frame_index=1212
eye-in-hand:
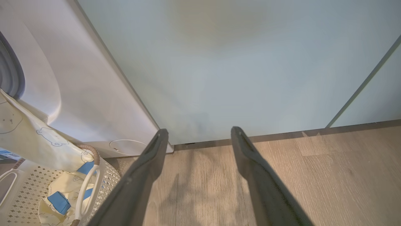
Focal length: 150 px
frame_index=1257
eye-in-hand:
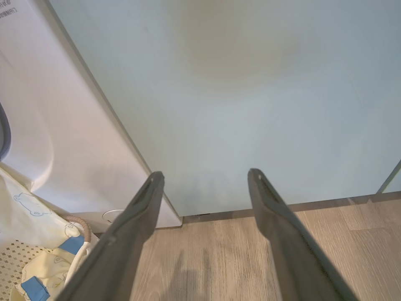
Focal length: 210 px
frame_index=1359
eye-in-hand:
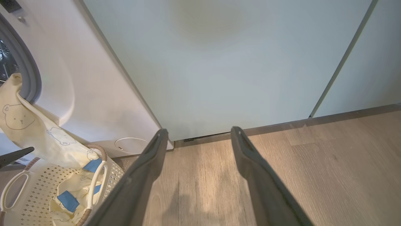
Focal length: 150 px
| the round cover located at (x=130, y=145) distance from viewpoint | 47.4 cm |
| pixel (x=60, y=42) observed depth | 21.8 cm |
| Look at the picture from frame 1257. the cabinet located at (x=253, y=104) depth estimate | 24.2 cm |
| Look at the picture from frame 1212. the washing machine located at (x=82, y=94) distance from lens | 25.9 cm |
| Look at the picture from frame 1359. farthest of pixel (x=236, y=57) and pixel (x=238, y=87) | pixel (x=238, y=87) |
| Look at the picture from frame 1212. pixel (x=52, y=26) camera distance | 16.9 cm |
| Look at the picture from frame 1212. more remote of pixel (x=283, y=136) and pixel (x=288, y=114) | pixel (x=283, y=136) |
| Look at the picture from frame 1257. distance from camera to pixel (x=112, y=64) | 20.4 cm |
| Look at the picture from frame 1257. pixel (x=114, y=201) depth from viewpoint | 40.8 cm |
